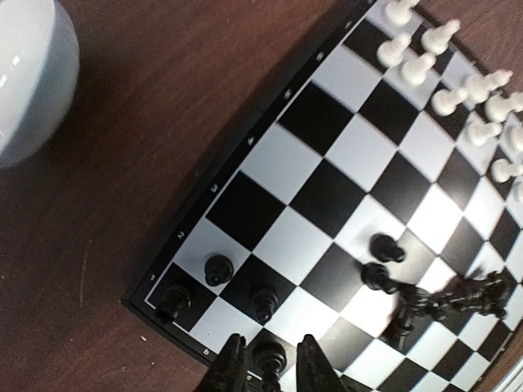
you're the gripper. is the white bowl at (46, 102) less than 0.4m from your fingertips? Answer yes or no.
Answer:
yes
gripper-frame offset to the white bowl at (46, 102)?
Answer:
left 0.119m, up 0.092m, forward 0.054m
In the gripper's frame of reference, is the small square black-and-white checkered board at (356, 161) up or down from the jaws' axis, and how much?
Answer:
up 0.048m
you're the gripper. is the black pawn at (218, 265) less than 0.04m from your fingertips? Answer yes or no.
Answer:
no
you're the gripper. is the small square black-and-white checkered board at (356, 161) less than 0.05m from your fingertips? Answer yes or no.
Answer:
no
